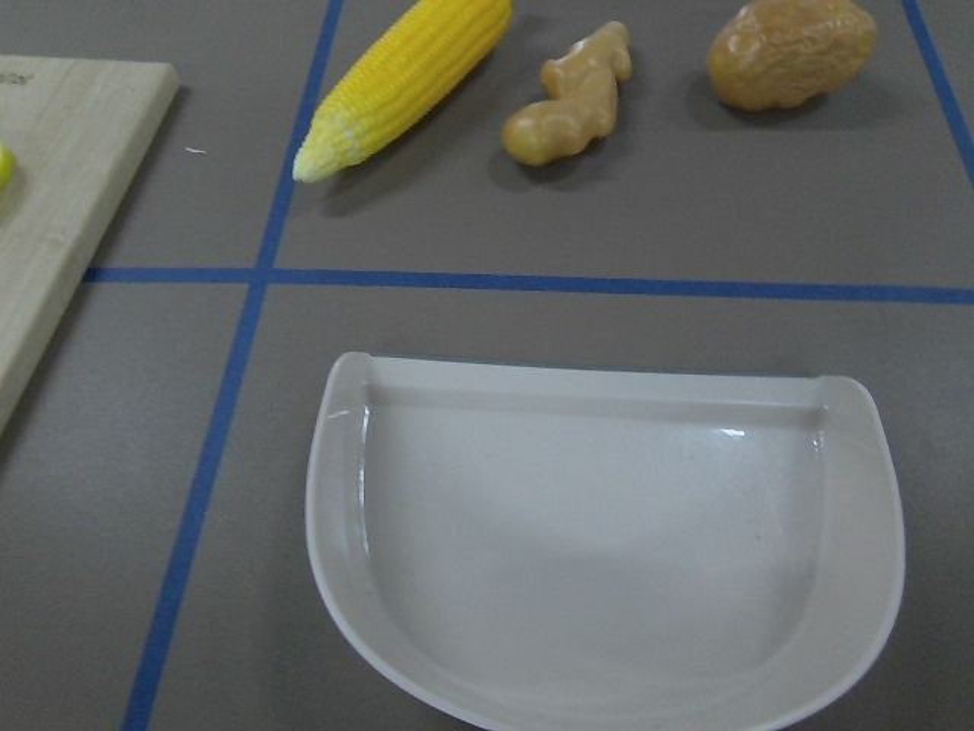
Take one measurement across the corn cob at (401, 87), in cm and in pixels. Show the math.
Actual span ≈ 4.7 cm
Endpoints: (366, 52), (427, 113)
Span in pixels = √((427 − 366)² + (113 − 52)²) = 86 px
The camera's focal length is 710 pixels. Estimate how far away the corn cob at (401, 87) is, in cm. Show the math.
Depth = focal length × actual span ÷ span in pixels = 710 × 4.7 ÷ 86 = 38.8 cm
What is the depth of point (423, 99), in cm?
40.7
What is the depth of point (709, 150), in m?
0.412
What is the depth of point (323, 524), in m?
0.284
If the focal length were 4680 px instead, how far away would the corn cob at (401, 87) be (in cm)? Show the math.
Depth = focal length × actual span ÷ span in pixels = 4680 × 4.7 ÷ 86 = 255.8 cm
